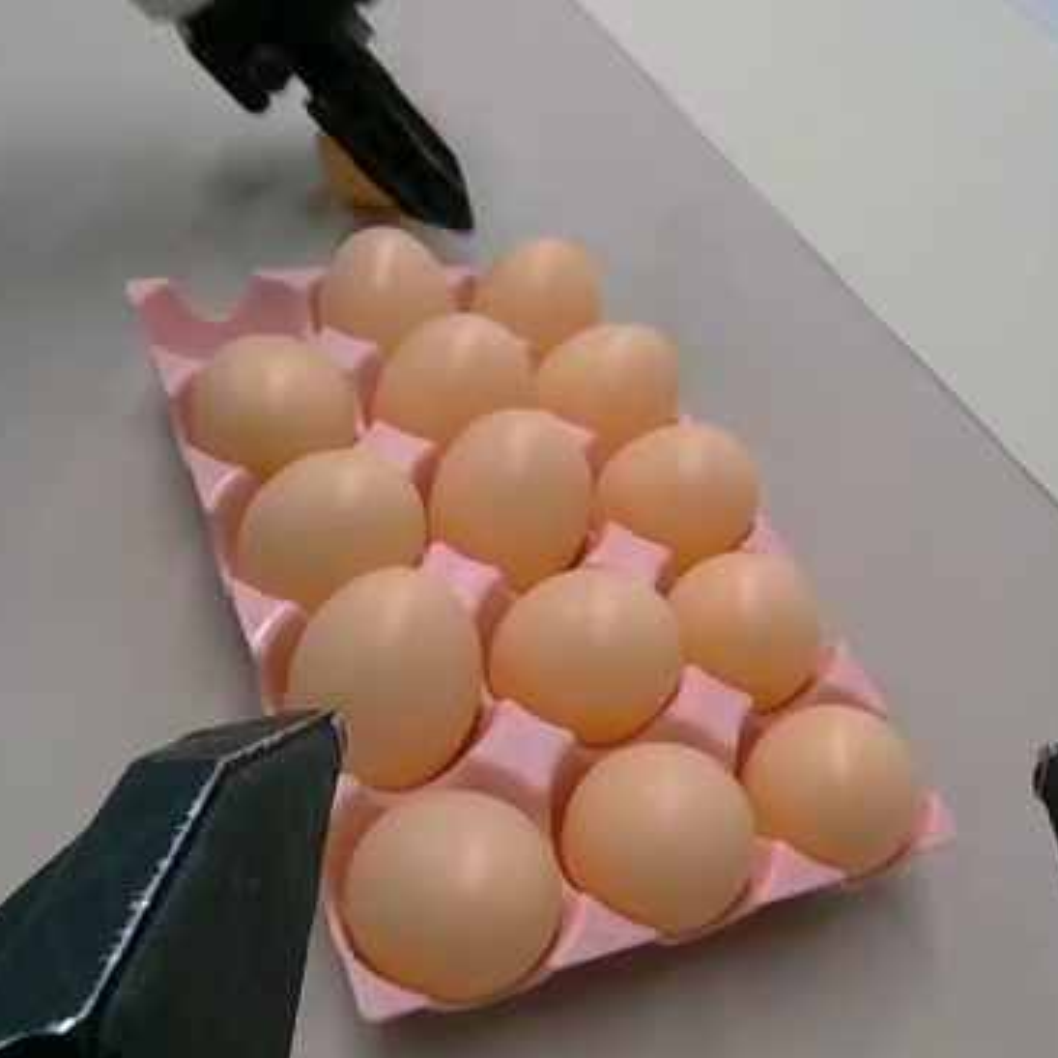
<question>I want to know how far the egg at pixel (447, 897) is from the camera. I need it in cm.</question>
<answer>20</answer>
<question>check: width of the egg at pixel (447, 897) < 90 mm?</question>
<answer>Yes</answer>
